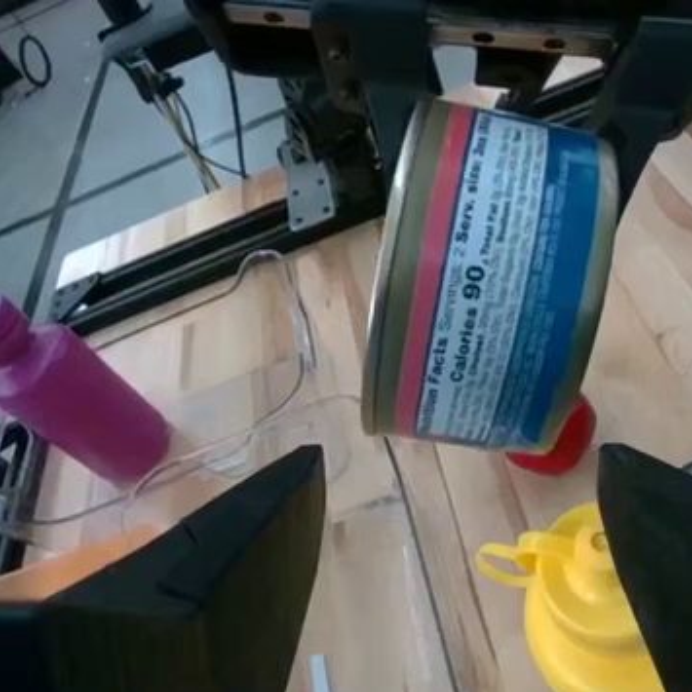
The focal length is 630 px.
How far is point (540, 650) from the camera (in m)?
0.239
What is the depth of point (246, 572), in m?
0.068
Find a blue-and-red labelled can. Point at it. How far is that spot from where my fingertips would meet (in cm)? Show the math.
Where the fingertips would meet: at (465, 466), depth ≈ 11.0 cm
Blue-and-red labelled can: at (503, 197), depth ≈ 12.5 cm
Ahead = object depth − fingertip depth = 12.5 − 11.0 = 1.5 cm
Right of the fingertips ≈ 0.9 cm
Down from the fingertips ≈ -5.0 cm
Distance = √(ahead² + right² + down²) = √(1.5² + 0.9² + (-5.0)²) = 5.3 cm
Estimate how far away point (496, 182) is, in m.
0.126
